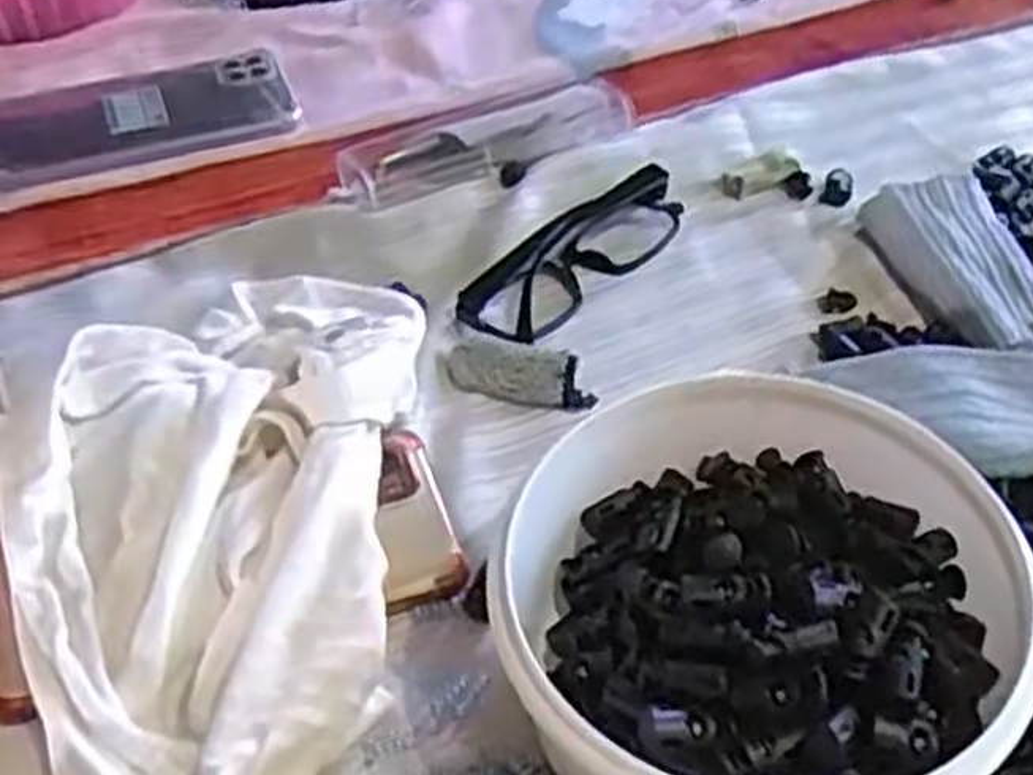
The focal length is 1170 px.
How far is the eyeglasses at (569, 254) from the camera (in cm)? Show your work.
Opposite edges: (463, 326), (668, 173)
Real size ≈ 12.2 cm
Size in the image = √((668 − 463)² + (326 − 173)²) = 256 px
Depth = focal length × real size ÷ size in the image = 1170 × 12.2 ÷ 256 = 55.8 cm
